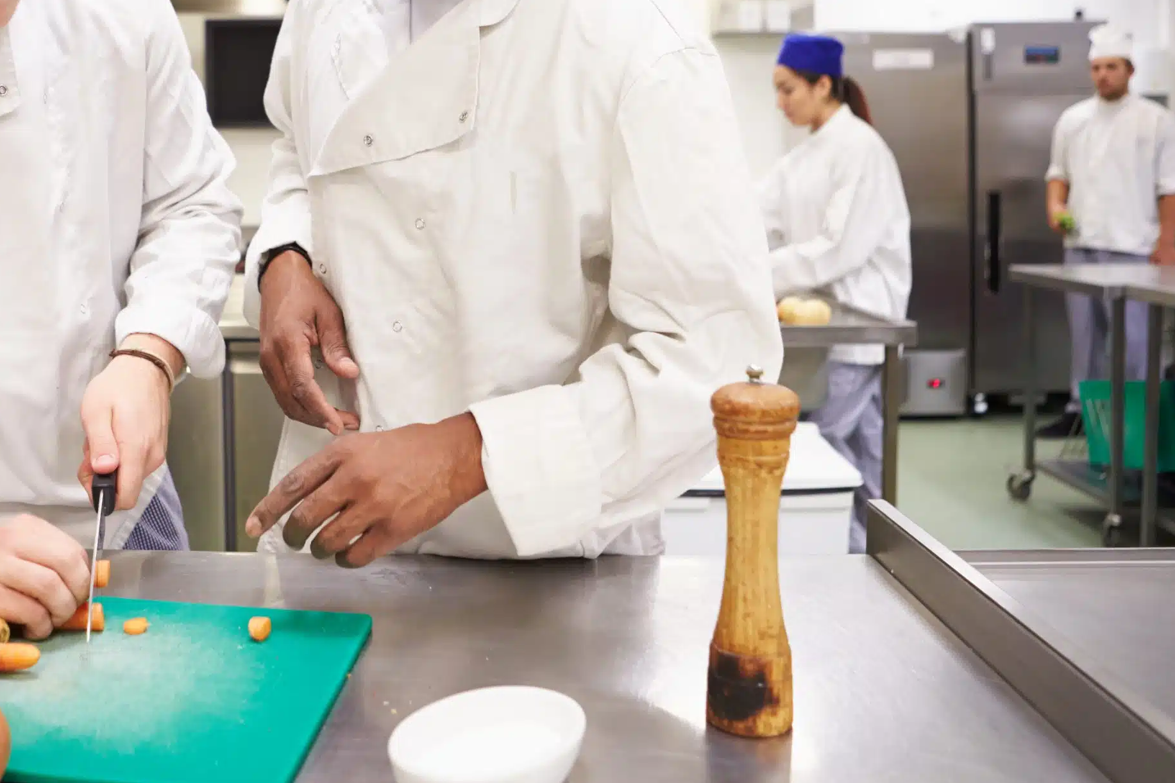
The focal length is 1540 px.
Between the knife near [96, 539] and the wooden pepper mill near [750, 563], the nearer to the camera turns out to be the wooden pepper mill.
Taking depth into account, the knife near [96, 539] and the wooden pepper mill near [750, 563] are 444 mm apart.
